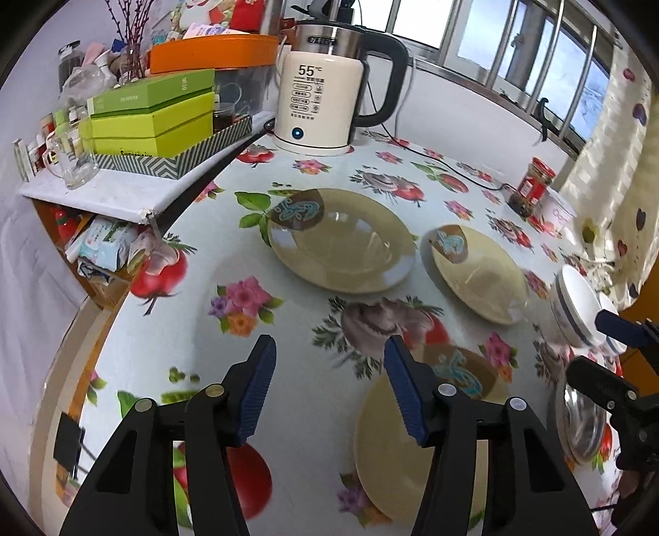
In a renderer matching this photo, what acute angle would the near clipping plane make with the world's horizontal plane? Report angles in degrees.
42°

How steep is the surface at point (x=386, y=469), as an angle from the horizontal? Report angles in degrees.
18°

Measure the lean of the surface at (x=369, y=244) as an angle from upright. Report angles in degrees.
81°

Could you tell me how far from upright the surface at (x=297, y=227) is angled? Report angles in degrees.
74°

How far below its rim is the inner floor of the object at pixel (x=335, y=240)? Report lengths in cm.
1.3 centimetres

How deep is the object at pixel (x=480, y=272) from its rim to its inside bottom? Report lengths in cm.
1.3 centimetres

